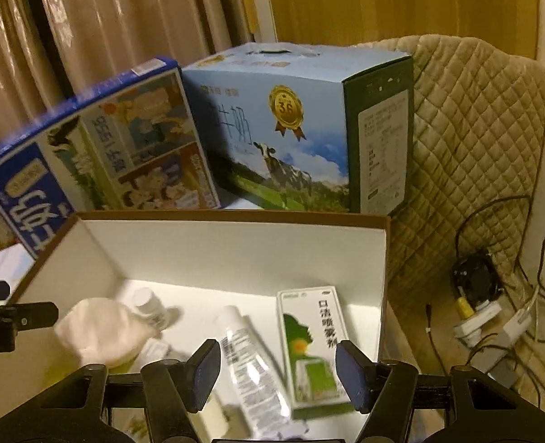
How far away from the viewer does point column 511, row 244 sit? Give it in cm.
=> About 61.6cm.
please estimate depth for point column 362, row 344
Give it in cm.
=> It's roughly 29.0cm from the lens.
Of point column 194, row 102 and point column 339, row 413, which is a longer way from the camera?
=> Point column 194, row 102 sits farther back.
Can you tell how far point column 319, row 154 is from the camera? Give it in cm.
=> Roughly 32.3cm.
Quick one: depth of point column 95, row 114? Give it in cm.
=> It's about 33.5cm away.
Measure point column 339, row 413 to point column 184, row 99, straight line. Give it in cm.
=> Close to 37.2cm.
